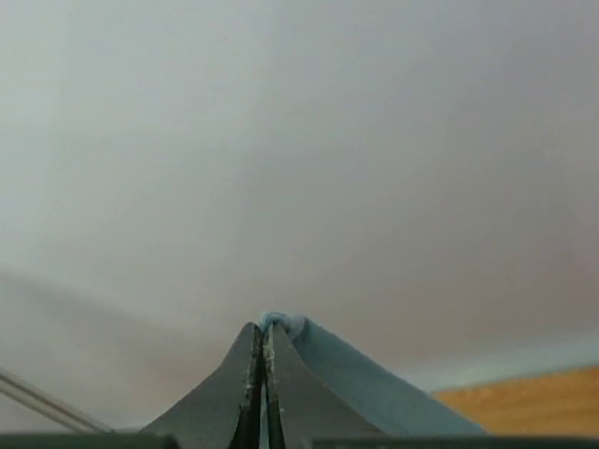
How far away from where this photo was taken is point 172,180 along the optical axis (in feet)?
1.818

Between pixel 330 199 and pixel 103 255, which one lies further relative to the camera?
pixel 103 255

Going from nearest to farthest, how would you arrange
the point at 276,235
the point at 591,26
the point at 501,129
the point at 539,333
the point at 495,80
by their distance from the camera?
1. the point at 591,26
2. the point at 495,80
3. the point at 501,129
4. the point at 276,235
5. the point at 539,333

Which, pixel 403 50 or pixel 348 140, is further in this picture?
pixel 348 140

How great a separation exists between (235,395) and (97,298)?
687 millimetres

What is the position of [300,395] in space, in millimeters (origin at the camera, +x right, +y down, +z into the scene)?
(0, 29, 92)

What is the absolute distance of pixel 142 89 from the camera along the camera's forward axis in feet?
1.582

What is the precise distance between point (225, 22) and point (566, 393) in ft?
1.799

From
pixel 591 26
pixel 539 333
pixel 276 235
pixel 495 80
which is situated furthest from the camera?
pixel 539 333

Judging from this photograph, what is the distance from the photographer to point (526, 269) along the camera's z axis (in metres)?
0.579

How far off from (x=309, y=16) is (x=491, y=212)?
0.818 ft

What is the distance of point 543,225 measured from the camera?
1.747ft

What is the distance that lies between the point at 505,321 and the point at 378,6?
1.309ft

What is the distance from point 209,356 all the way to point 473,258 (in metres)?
0.411

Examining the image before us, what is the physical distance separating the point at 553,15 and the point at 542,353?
42.3cm

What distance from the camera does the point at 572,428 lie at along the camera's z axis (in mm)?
613

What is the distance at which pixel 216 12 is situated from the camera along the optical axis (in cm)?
42.6

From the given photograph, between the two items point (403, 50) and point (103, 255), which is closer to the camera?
point (403, 50)

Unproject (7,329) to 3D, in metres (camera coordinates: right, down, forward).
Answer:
(-0.453, 0.163, 0.823)

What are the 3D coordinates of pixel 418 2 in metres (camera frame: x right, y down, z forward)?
(0.083, -0.155, 0.403)

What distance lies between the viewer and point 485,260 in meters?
0.578

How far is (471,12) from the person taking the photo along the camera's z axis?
1.322 feet

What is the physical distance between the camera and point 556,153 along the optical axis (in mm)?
475
